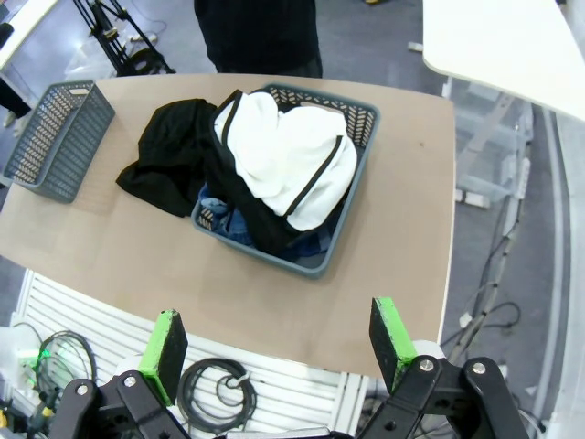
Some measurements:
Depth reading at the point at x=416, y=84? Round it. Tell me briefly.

Looks like 6ft.

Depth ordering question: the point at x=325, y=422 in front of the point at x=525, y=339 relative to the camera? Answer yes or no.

yes

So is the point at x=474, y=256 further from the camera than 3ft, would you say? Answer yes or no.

yes

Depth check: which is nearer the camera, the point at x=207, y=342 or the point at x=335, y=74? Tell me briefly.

The point at x=207, y=342 is nearer.

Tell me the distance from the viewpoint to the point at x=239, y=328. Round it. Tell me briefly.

Somewhere near 2ft.

